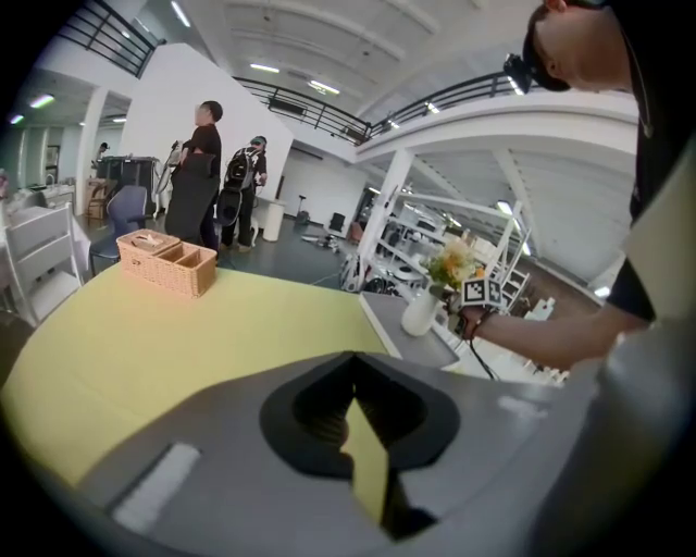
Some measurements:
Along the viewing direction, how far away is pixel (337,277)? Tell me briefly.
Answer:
Roughly 246 centimetres from the viewpoint.
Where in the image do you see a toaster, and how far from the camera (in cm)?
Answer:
This image doesn't seem to have a toaster in it.
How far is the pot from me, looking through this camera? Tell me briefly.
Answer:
It's 50 centimetres away.
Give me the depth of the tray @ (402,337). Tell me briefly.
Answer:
About 51 centimetres.
